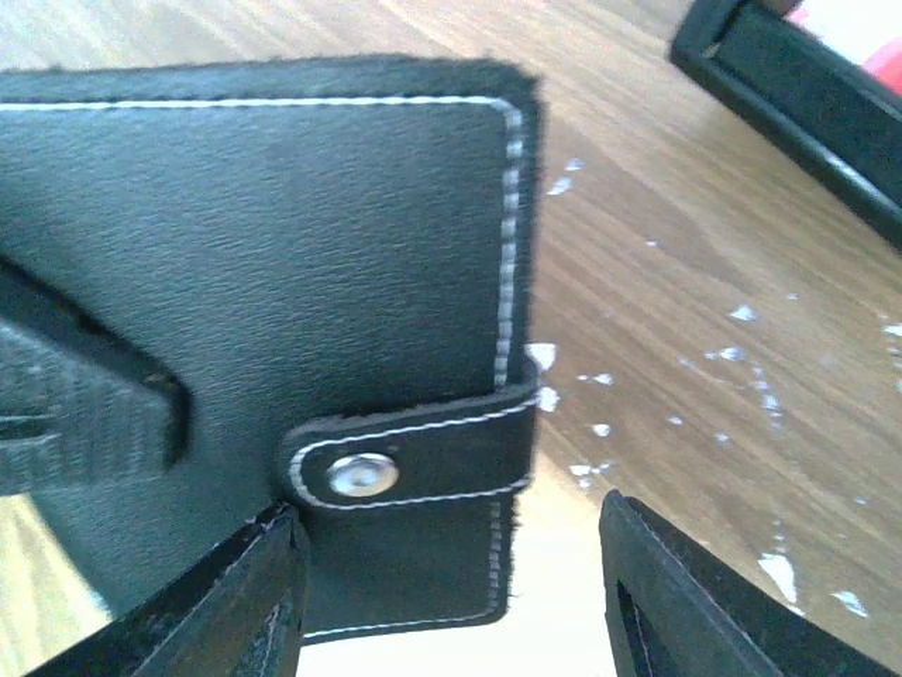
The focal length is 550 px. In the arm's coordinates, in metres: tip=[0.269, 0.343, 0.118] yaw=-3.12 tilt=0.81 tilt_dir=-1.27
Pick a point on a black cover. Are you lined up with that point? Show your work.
Black cover: at (302, 233)
Where the gripper would land if lowered vertically: (456, 530)
Offset right in the picture ≈ -0.004 m
Offset up in the picture ≈ 0.033 m
Picture right, in the arm's axes = (cos(yaw), sin(yaw)) = (cos(-3.12), sin(-3.12)) = (-1.000, -0.022)
Picture up, in the arm's axes = (-sin(yaw), cos(yaw)) = (0.022, -1.000)
Move = offset right × picture right + offset up × picture up = -0.004 × (-1.000, -0.022) + 0.033 × (0.022, -1.000) = (0.005, -0.033) m
Goal = tip + move = (0.269, 0.343) + (0.005, -0.033) = (0.274, 0.310) m
Length of the move = √(0.005² + (-0.033)²) = 0.033 m
Lined up (within 0.02 m)? 0.033 ≥ 0.02, so no
